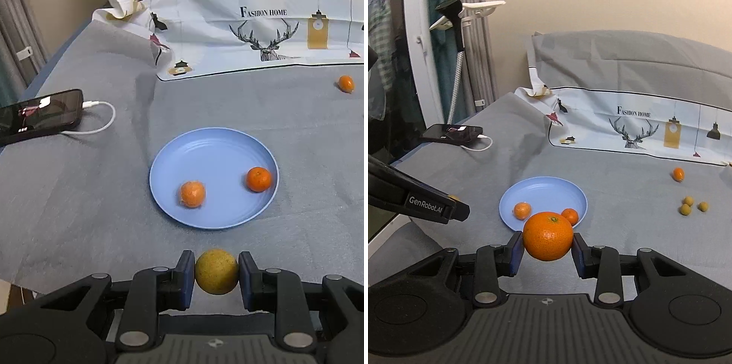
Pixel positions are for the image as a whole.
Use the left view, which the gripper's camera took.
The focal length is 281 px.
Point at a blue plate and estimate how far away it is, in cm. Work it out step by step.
Pixel: (188, 149)
Opposite edges: (148, 179), (279, 179)
Apparent size = 279 - 148 = 131 px
True size ≈ 20.0 cm
Distance from the camera = focal length × true size / apparent size = 281 × 20.0 / 131 = 42.9 cm
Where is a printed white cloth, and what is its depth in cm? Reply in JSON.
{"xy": [320, 37], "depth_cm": 66.9}
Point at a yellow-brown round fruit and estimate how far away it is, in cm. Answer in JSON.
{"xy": [216, 270], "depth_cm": 12.6}
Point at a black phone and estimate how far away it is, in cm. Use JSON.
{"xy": [33, 117], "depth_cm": 30.3}
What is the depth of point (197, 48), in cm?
68.2
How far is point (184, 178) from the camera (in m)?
0.443
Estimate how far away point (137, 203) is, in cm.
38.7
